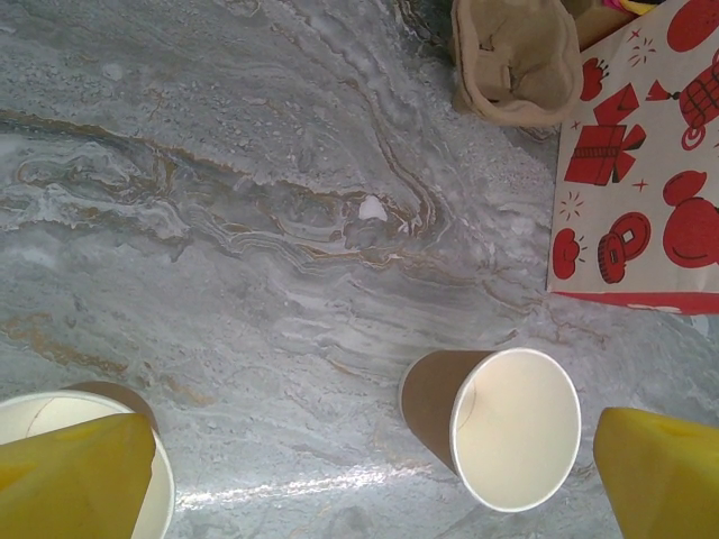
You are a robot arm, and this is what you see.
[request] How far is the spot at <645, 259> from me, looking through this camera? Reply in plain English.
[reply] Its depth is about 28.8 cm.
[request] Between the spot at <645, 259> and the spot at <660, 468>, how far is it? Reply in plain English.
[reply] They're about 25.6 cm apart.
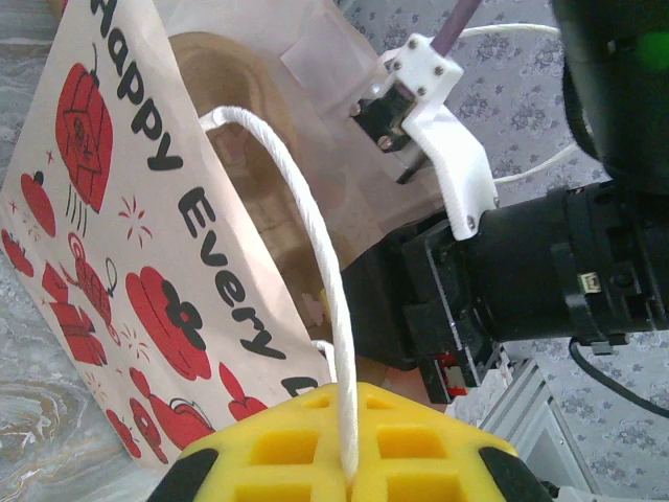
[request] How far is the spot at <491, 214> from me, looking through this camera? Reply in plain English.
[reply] Its depth is about 16.7 cm.
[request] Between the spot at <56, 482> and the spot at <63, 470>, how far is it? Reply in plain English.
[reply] They're about 0.8 cm apart.
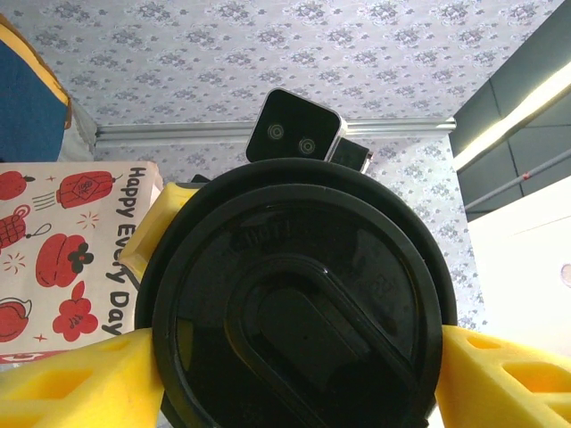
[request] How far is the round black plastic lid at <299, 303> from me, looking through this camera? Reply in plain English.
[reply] Its depth is about 8.3 cm.
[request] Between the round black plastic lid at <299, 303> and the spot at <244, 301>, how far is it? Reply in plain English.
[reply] They're about 1.3 cm apart.
